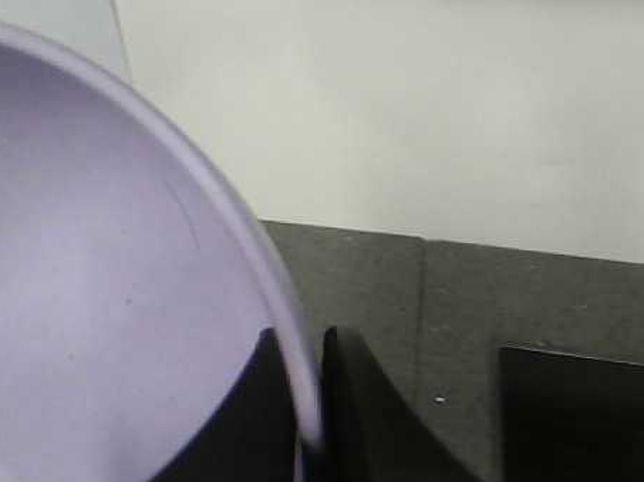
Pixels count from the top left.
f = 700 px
camera range to point 194,188 ... 136 millimetres.
point 428,86 to point 296,76 straight line ... 99 millimetres.
point 213,434 z-depth ... 84 millimetres.
point 306,70/point 74,135 farther from lens ... Point 306,70.
